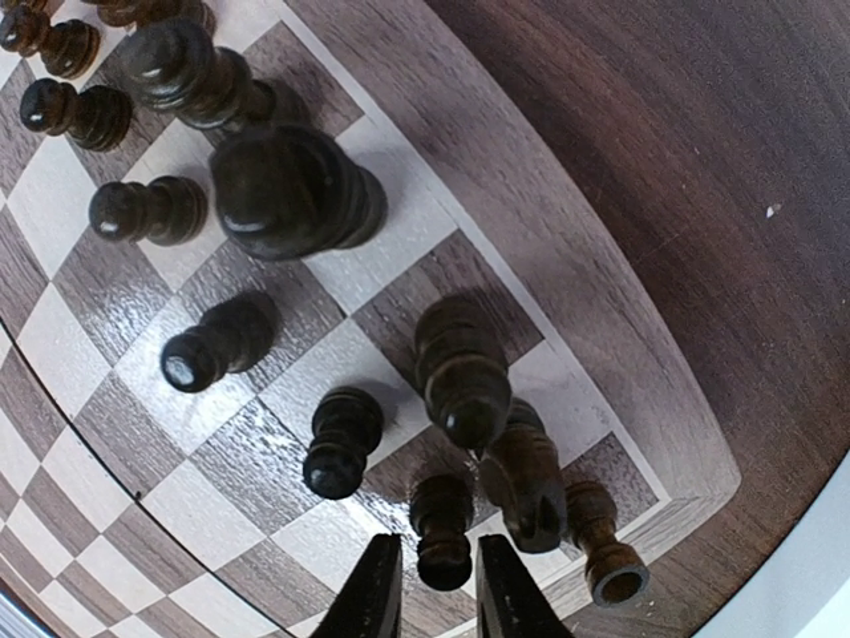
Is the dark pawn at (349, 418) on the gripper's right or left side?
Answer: That's left.
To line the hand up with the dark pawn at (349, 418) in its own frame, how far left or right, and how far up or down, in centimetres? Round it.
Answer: It's 2cm to the left and 3cm up in the gripper's frame.
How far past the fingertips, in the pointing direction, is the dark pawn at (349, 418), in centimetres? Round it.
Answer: Roughly 1cm ahead of the tips.
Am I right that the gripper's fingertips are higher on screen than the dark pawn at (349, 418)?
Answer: No.
